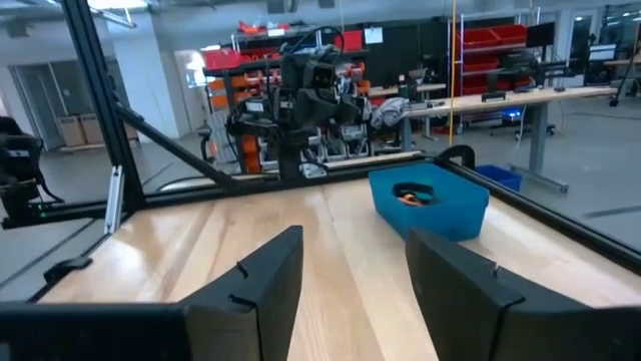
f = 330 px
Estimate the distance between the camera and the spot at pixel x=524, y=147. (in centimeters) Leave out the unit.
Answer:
345
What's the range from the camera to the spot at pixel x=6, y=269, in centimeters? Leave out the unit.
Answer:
54
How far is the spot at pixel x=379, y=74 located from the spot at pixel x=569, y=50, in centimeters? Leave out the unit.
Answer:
288
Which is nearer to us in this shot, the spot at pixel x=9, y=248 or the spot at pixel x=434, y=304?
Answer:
spot at pixel x=434, y=304
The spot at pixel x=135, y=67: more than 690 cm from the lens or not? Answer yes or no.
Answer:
No.
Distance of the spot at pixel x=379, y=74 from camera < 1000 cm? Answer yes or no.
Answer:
Yes.
